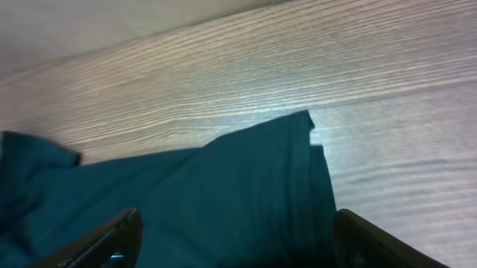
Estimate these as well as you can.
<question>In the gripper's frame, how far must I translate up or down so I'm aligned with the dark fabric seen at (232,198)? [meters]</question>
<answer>Down 0.129 meters.</answer>
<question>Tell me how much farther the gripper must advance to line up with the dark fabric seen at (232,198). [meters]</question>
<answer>Approximately 0.170 meters.</answer>
